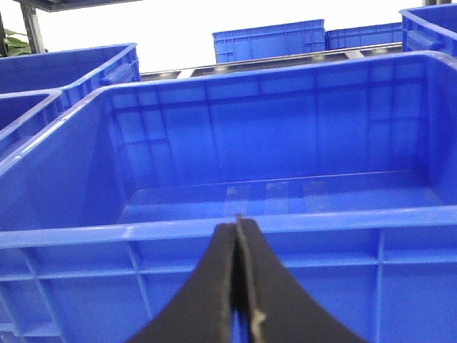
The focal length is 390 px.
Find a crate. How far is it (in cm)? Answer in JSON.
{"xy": [298, 37], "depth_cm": 139.0}
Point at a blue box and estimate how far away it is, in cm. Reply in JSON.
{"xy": [455, 38], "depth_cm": 50.4}
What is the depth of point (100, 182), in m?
0.469
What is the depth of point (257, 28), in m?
1.393
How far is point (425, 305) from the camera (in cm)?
22.9
